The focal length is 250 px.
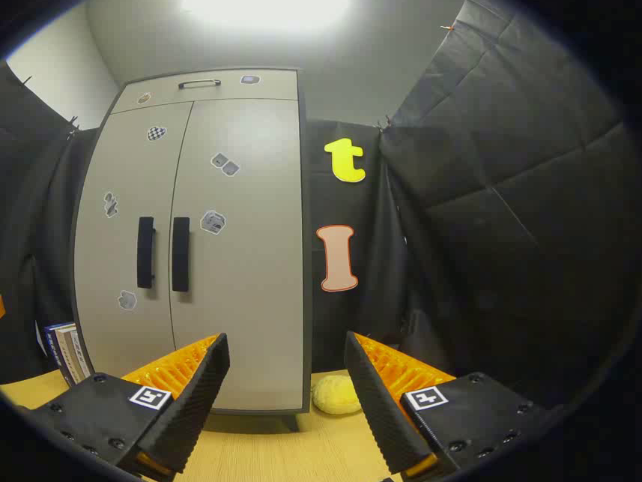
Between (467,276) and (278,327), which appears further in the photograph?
(467,276)

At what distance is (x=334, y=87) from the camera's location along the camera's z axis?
1.236 metres

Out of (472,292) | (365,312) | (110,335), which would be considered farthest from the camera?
(365,312)

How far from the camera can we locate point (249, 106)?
0.459 metres

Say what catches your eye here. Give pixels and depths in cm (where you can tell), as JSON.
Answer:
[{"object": "table", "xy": [272, 455]}, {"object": "yellow soft ball", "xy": [336, 395], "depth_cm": 57.1}]

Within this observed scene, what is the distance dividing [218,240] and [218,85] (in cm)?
46.0

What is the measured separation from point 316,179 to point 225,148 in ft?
2.409

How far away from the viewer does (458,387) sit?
0.240ft

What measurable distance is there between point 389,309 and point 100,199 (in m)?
1.178

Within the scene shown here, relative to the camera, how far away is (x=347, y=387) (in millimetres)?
609

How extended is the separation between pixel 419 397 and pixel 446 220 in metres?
0.674

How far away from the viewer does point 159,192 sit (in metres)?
0.406

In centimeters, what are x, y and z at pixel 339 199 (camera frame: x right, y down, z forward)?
(9.3, -22.7, 114.5)

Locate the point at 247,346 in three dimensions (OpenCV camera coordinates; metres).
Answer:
(-0.132, 0.228, 0.400)

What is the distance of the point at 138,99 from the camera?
0.396 m

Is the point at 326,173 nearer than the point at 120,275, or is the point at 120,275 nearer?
the point at 120,275

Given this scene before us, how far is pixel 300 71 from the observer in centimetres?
50.1

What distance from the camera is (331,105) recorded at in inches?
49.02
